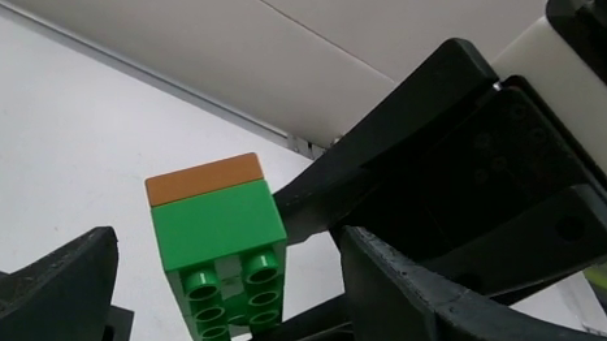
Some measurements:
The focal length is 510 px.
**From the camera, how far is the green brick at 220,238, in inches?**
5.0 inches or so.

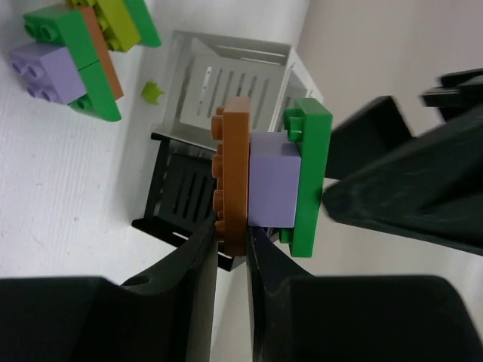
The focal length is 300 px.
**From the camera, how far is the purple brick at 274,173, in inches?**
4.5 inches or so.

